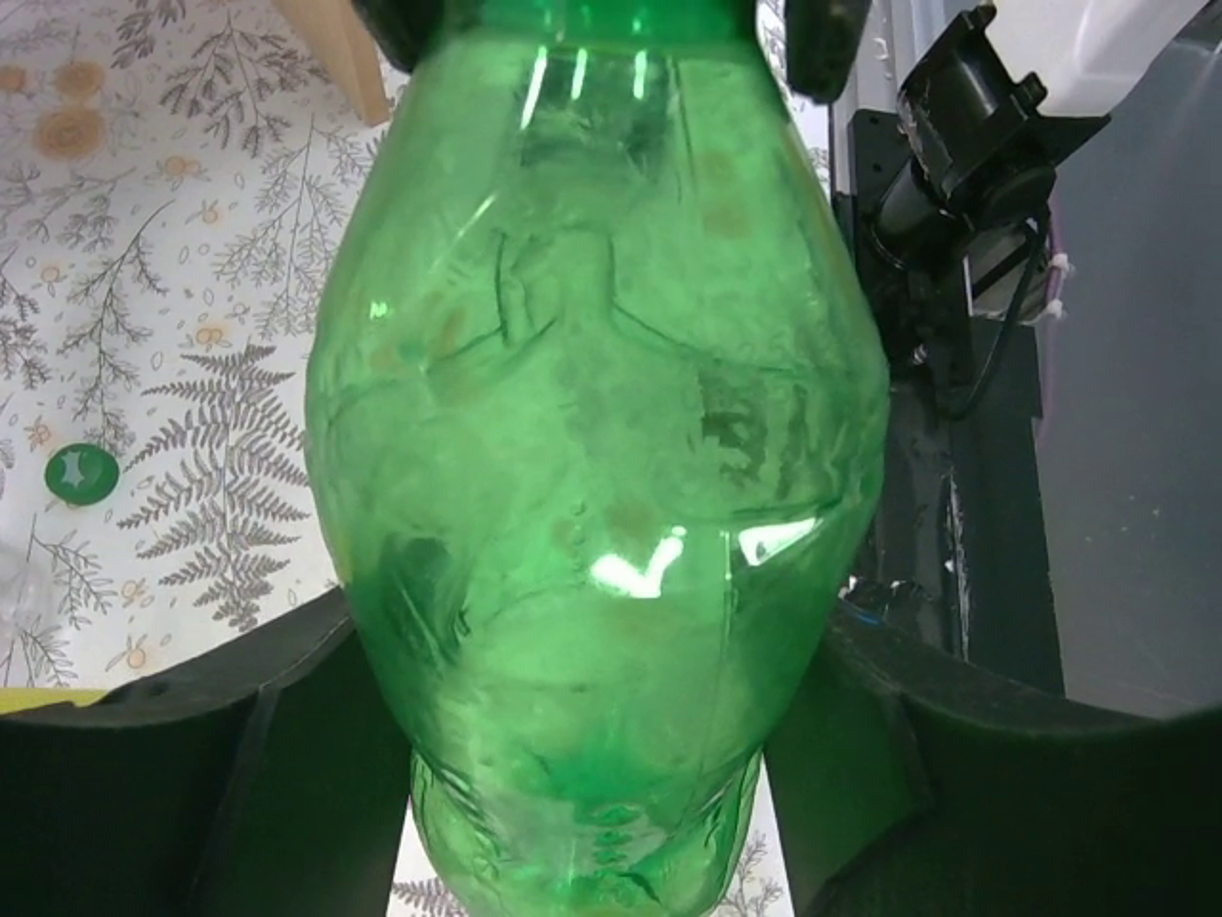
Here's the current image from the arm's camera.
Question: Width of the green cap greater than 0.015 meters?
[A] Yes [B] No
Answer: A

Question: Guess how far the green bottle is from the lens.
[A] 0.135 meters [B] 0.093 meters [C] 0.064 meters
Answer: C

